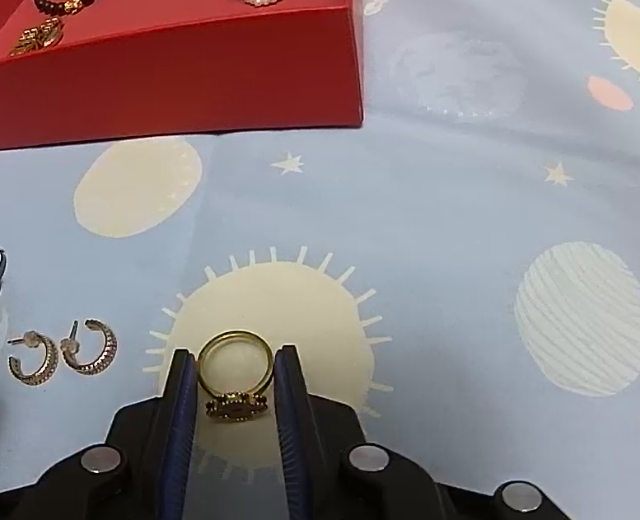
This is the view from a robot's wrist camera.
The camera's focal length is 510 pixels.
| point [4, 447] rearward offset from point [359, 491] | 2.0in |
| depth at point [632, 264] | 5.5in |
| deeper object, point [309, 223] vs point [348, 426] | point [309, 223] |
| range point [309, 223] to point [4, 447] | 4.8in |
| point [149, 119] distance from lens | 7.1in |
